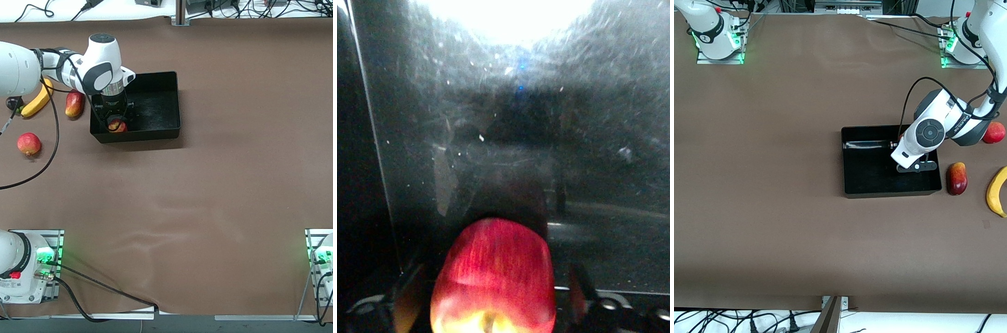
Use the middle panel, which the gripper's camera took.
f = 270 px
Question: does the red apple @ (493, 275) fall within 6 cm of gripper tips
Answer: yep

